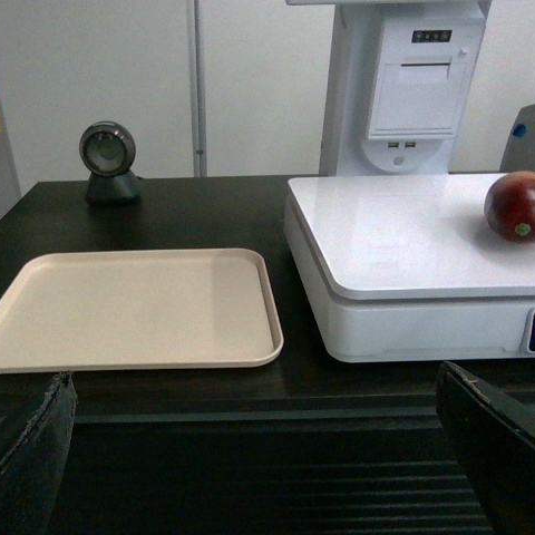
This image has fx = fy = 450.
| the mango at (523, 205) fingertip range | 16.0 in |
